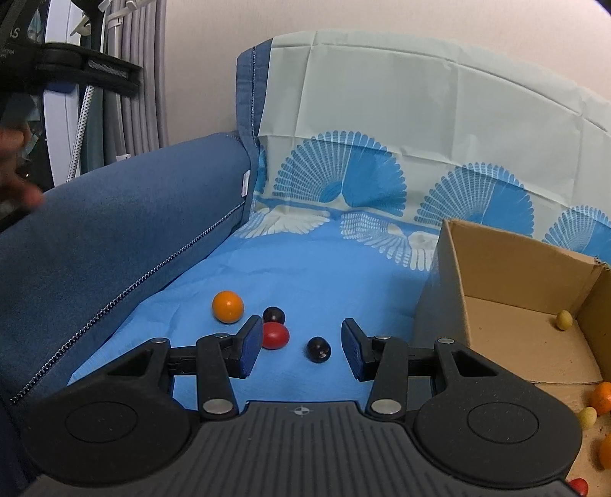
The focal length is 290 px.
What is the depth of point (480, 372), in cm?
6.8
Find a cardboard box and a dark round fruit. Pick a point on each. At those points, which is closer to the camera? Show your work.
Cardboard box: at (495, 292), depth ≈ 32.1 cm
Dark round fruit: at (317, 349), depth ≈ 28.8 cm
Depths: 28.8 < 32.1
Answer: dark round fruit
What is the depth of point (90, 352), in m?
0.26
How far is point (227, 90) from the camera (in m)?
0.75
